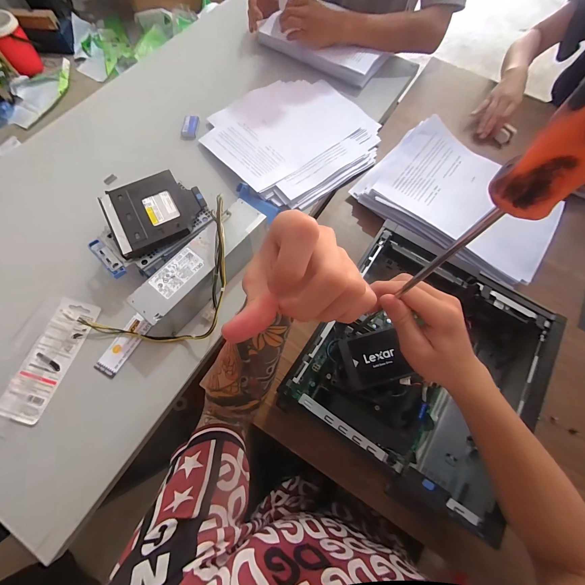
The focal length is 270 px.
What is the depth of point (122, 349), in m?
0.42
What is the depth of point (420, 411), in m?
0.35
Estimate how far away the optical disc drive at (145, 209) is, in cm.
45.7
